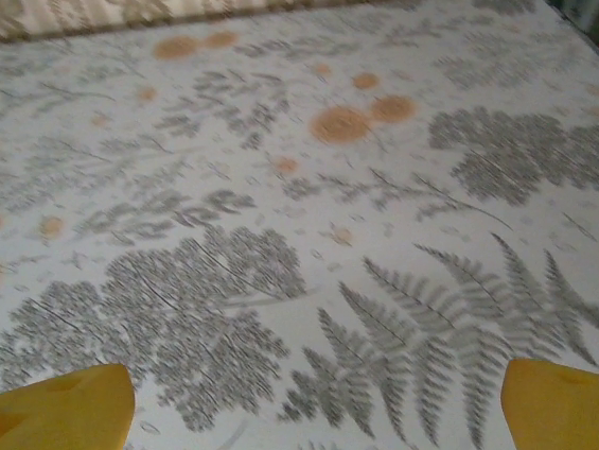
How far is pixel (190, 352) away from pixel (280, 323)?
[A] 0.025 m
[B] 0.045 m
[B] 0.045 m
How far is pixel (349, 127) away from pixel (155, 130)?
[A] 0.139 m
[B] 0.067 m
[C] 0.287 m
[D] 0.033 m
[A] 0.139 m
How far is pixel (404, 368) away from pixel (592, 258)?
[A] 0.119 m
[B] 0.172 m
[A] 0.119 m
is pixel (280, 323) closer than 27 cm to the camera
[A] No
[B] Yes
[B] Yes
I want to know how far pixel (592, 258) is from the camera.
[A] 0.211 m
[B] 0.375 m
[A] 0.211 m
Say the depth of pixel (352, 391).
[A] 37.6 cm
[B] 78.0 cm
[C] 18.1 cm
[C] 18.1 cm
